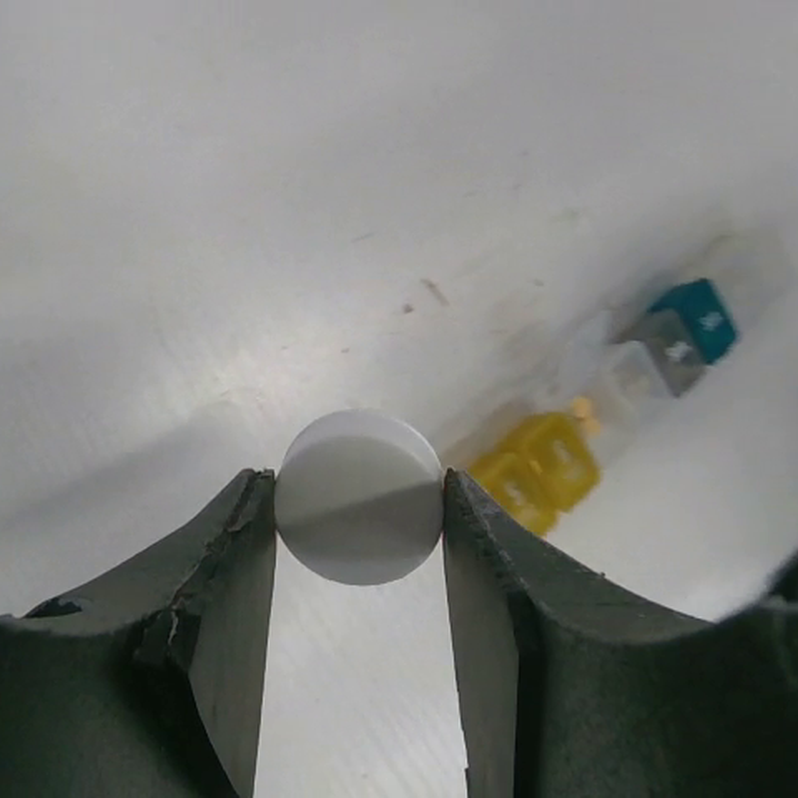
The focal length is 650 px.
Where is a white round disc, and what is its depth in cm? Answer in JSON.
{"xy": [358, 482], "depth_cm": 13.8}
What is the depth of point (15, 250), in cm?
23.3
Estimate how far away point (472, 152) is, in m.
0.303
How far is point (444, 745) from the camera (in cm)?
29.1
